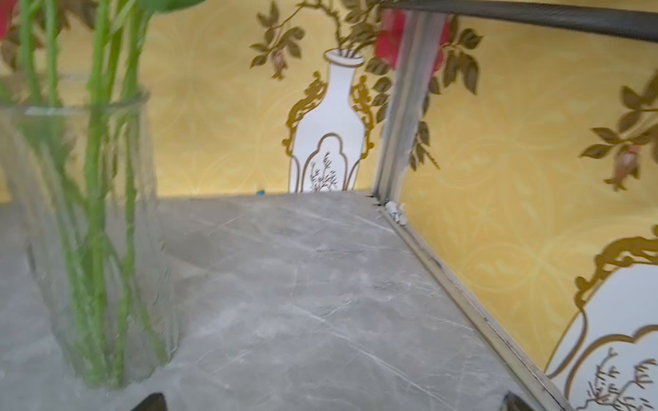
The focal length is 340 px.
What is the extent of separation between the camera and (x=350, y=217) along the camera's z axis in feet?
1.737

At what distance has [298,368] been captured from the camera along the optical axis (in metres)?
0.293

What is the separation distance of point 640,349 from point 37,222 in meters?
0.447

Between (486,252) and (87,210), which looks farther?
(486,252)

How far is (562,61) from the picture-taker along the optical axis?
35.0cm

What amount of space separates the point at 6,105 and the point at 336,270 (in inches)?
12.92

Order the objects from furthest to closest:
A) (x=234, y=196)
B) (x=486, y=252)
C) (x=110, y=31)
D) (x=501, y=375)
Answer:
(x=234, y=196) → (x=486, y=252) → (x=501, y=375) → (x=110, y=31)

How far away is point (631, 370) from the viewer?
28.9cm

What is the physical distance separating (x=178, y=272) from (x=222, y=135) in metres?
0.220

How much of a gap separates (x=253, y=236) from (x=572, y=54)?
15.57 inches

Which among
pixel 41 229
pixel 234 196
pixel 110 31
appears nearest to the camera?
pixel 110 31

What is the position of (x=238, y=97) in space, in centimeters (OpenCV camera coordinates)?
(-13.0, -14.4, 49.5)

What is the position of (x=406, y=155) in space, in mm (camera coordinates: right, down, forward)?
(134, -79, 592)

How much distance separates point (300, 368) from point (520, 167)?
0.316 metres

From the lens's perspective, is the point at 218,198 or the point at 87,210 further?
the point at 218,198

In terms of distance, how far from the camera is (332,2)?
1.590 ft

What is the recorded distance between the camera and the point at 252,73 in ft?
1.600

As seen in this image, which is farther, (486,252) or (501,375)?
(486,252)

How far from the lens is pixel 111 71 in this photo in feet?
0.569

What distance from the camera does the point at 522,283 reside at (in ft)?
1.273

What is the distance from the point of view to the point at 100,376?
0.245 metres

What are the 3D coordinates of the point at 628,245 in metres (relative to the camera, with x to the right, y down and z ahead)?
(0.260, 0.033, 0.295)

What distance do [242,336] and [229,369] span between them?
1.33 inches
